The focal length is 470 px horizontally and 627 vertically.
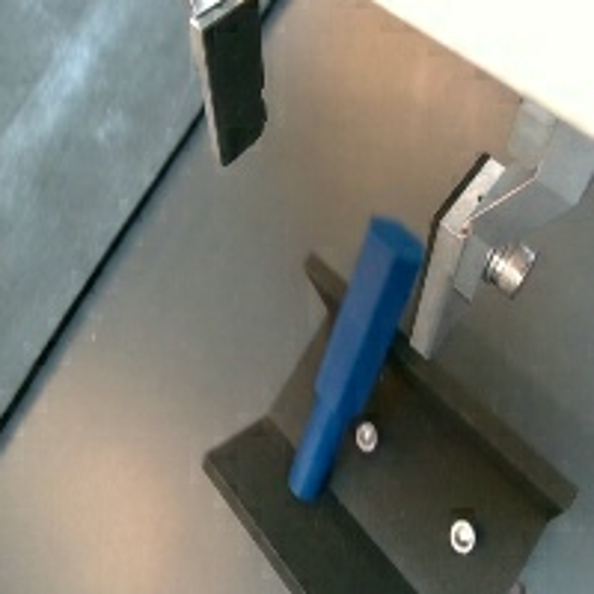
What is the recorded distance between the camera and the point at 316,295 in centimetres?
25.3

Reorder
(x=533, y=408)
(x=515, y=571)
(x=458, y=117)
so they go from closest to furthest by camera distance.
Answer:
(x=515, y=571), (x=533, y=408), (x=458, y=117)

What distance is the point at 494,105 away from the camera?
248mm

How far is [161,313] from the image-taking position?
286mm

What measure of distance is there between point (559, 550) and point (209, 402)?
175 millimetres

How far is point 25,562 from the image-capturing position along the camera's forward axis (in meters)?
0.269

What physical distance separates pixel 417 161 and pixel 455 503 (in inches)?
5.34

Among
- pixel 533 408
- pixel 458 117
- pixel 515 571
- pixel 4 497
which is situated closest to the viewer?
pixel 515 571

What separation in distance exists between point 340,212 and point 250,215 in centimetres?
5.6

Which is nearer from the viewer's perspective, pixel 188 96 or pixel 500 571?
pixel 500 571

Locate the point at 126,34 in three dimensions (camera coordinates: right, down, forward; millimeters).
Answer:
(-109, -126, 300)

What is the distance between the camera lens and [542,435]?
196 mm

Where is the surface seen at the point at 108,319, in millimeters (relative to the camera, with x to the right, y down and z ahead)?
(-122, 11, 299)

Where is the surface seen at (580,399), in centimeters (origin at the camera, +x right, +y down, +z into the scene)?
(12.2, 3.3, 19.5)

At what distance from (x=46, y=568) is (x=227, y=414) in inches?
5.07

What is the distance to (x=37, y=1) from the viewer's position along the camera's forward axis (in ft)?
0.940

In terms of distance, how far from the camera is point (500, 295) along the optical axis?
219mm

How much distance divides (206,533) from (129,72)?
219 millimetres

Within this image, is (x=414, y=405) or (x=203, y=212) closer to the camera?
(x=414, y=405)

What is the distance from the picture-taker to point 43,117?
29.1cm

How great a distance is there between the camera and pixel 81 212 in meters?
0.300

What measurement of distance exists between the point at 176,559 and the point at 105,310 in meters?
0.132
